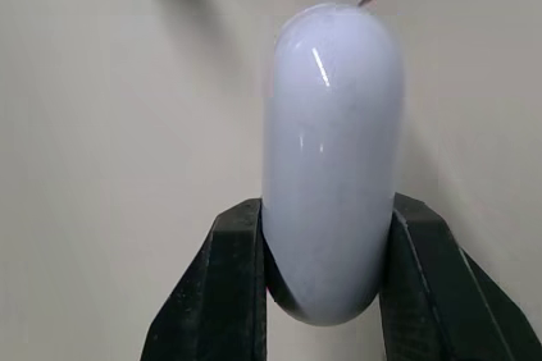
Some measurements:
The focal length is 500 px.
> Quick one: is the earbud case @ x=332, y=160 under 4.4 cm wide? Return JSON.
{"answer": true}
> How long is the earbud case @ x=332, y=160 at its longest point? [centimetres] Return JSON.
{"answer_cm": 4.9}
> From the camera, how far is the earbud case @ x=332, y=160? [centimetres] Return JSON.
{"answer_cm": 7.0}
